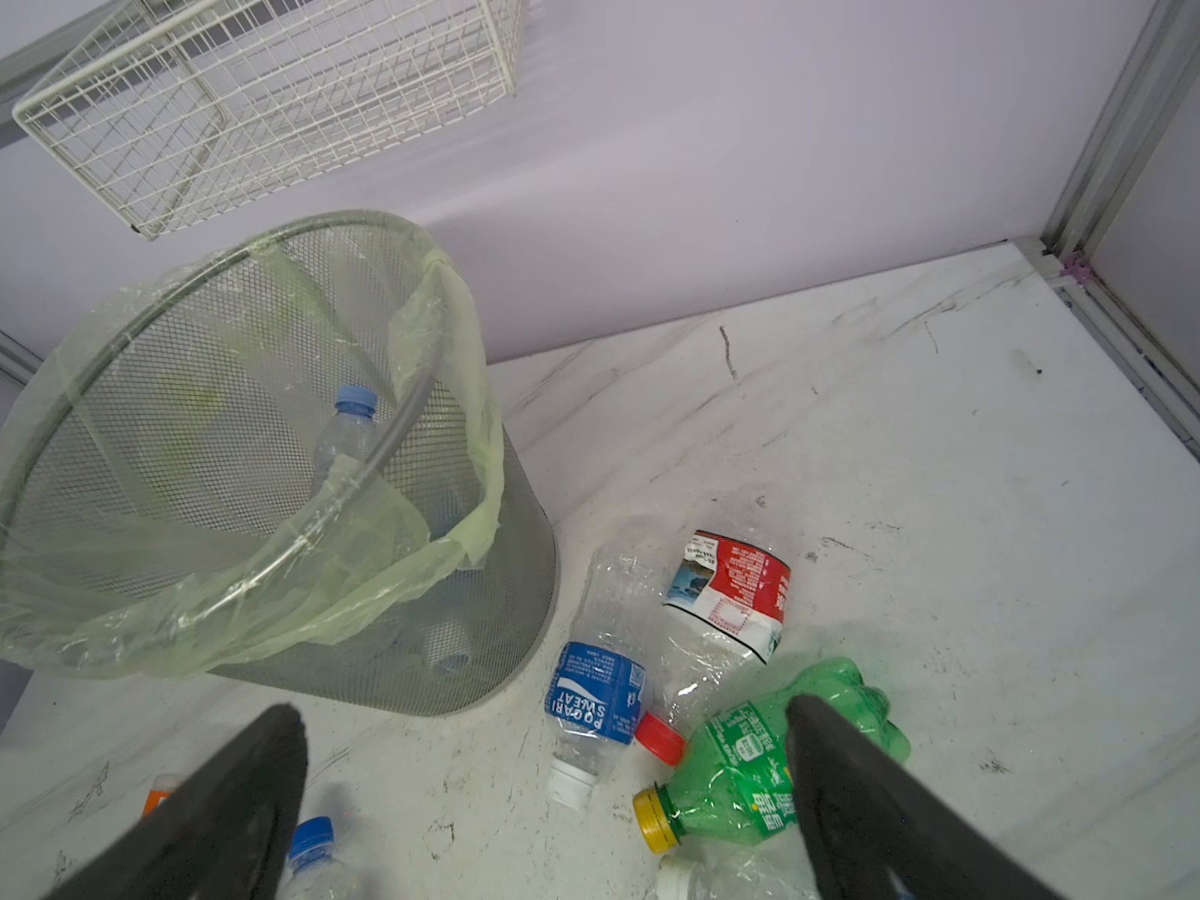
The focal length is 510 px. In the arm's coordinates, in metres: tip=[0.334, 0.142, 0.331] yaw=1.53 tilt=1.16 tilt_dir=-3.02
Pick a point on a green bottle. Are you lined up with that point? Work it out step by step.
Green bottle: at (739, 808)
Spot straight below the gripper: (696, 823)
Offset right in the picture ≈ 0.026 m
Offset up in the picture ≈ 0.005 m
Picture right, in the arm's axes = (cos(yaw), sin(yaw)) = (cos(1.53), sin(1.53)) = (0.041, 0.999)
Picture up, in the arm's axes = (-sin(yaw), cos(yaw)) = (-0.999, 0.041)
Move = offset right * picture right + offset up * picture up = 0.026 * (0.041, 0.999) + 0.005 * (-0.999, 0.041) = (-0.004, 0.026) m
Goal = tip + move = (0.334, 0.142) + (-0.004, 0.026) = (0.330, 0.168) m
Length of the move = sqrt((-0.004)^2 + 0.026^2) = 0.026 m
Lined up (within 0.02 m)? 0.026 >= 0.02, so no
